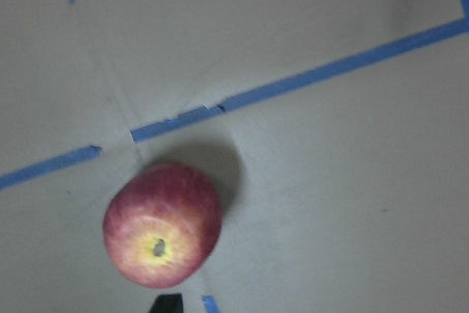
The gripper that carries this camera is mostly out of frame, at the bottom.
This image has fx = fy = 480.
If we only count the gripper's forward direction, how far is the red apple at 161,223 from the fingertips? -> 133 mm
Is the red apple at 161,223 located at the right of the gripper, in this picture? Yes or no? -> No
